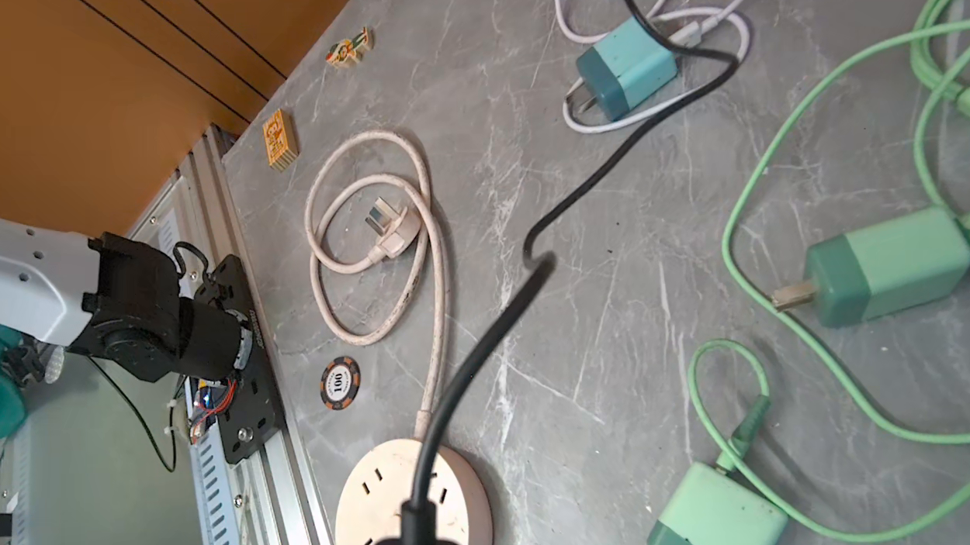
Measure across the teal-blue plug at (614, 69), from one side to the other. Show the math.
Real size: about 4.4 cm
Edge pixels: (594, 44), (641, 101)
Apparent size = sqrt((641 - 594)^2 + (101 - 44)^2) = 74 px
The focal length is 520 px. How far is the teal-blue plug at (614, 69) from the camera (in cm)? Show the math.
Distance = focal length * real size / apparent size = 520 * 4.4 / 74 = 30.9 cm
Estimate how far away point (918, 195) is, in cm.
23.7
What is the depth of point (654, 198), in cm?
30.6
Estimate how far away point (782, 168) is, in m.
0.272
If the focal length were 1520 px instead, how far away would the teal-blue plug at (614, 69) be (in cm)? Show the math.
Distance = focal length * real size / apparent size = 1520 * 4.4 / 74 = 90.4 cm
